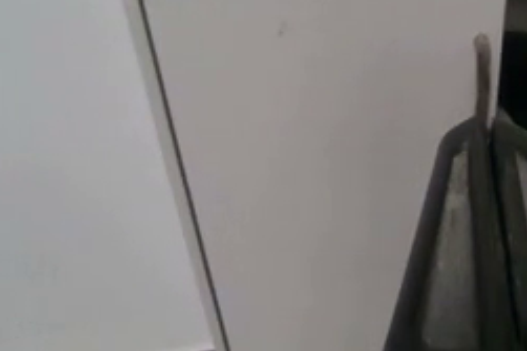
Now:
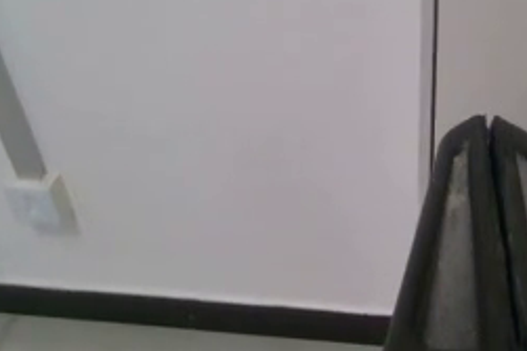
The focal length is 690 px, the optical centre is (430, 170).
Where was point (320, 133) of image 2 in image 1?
[84, 178]
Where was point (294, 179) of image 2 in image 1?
[67, 233]
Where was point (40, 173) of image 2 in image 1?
out of view
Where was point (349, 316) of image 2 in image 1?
out of view
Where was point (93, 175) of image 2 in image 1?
out of view
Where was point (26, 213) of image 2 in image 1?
out of view
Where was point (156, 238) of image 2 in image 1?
out of view
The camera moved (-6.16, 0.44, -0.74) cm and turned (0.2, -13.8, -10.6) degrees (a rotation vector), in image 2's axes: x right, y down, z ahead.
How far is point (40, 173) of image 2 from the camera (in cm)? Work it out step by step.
In image 1: out of view, so can't triangulate
Depth ≈ 103.8 cm
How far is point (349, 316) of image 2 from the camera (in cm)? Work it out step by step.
In image 1: out of view, so can't triangulate
Depth ≈ 117.4 cm
